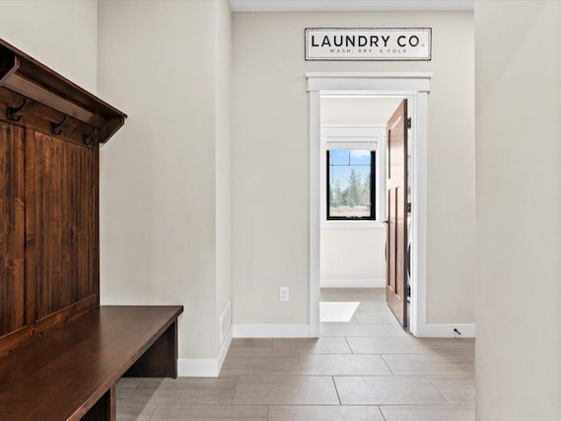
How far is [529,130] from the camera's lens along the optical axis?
125 centimetres

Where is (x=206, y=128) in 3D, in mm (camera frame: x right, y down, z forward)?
(-466, -515, 2825)

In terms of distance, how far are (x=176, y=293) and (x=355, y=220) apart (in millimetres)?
3694

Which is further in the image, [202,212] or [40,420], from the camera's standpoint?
[202,212]

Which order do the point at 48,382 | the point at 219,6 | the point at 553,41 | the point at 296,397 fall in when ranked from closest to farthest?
the point at 553,41, the point at 48,382, the point at 296,397, the point at 219,6

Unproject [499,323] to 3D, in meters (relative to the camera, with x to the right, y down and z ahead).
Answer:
(0.68, 0.35, 1.41)

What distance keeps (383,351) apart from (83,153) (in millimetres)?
2423

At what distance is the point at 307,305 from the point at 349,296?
73.3 inches

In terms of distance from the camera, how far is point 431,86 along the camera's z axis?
12.0 ft

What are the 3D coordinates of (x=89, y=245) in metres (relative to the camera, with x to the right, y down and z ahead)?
(-1.14, 0.21, 2.68)

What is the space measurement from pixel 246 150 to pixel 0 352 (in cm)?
229

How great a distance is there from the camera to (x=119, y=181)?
2.83m

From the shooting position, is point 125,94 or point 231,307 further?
point 231,307

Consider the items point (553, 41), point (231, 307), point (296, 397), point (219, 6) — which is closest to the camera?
point (553, 41)

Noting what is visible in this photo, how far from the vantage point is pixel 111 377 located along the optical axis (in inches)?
66.2

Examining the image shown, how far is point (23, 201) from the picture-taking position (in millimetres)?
1983

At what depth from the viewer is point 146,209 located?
112 inches

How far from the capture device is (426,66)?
12.0ft

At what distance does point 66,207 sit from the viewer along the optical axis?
2.40 m

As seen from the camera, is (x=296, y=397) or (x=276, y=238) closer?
(x=296, y=397)

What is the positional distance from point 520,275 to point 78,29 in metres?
2.58

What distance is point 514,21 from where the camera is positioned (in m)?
1.33

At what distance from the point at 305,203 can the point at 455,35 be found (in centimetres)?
182
